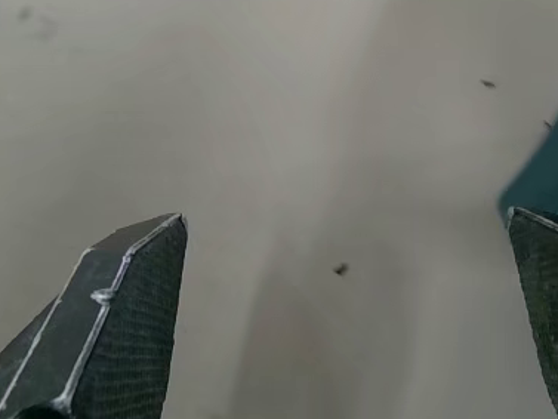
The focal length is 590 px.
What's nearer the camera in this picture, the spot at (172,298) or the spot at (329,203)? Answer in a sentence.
Of the spot at (172,298) and the spot at (329,203), the lower depth value goes to the spot at (172,298).
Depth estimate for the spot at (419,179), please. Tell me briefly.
The spot at (419,179) sits 0.146 m from the camera.
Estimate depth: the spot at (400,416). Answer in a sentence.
The estimated depth of the spot at (400,416) from the camera is 0.115 m.
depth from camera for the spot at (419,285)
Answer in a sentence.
The spot at (419,285) has a depth from the camera of 0.130 m.
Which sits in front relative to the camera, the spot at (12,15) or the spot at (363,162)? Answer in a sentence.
Of the spot at (12,15) and the spot at (363,162), nearest the camera position is the spot at (363,162).
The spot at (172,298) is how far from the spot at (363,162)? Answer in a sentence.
The estimated distance from the spot at (172,298) to the spot at (363,162) is 0.072 m.
